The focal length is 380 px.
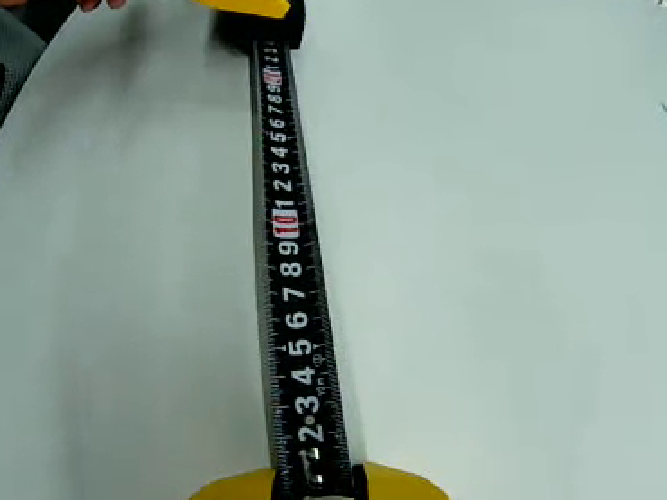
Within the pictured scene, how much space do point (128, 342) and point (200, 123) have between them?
11.9cm

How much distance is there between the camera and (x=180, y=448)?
12.1cm

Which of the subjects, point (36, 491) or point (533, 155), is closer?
point (36, 491)

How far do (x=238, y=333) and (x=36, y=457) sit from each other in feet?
0.379

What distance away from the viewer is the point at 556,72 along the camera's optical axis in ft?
0.722

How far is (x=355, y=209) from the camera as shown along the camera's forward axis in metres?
0.165

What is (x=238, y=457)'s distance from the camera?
0.395ft

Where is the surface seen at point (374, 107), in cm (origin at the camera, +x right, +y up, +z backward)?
(2.2, 7.7, -19.3)

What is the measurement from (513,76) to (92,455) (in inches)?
12.19

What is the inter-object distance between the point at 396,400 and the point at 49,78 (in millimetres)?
341

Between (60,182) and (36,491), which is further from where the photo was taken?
(60,182)

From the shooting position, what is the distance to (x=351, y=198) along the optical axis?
0.167 m

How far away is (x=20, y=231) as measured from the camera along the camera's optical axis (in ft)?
0.531

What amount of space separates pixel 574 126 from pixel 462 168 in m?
0.098

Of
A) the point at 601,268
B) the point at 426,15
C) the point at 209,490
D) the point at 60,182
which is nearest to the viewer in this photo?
the point at 209,490

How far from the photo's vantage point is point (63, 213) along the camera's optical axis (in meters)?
0.166

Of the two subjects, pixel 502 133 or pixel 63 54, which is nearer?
pixel 502 133

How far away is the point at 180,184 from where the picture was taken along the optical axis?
0.172 meters

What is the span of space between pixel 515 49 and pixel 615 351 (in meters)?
0.213

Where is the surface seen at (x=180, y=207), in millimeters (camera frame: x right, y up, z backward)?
(-70, 20, -166)

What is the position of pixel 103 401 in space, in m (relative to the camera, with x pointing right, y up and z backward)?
(-0.094, -0.061, -0.126)

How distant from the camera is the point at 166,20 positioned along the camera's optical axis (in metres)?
0.245

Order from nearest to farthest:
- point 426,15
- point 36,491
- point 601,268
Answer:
point 36,491 → point 601,268 → point 426,15
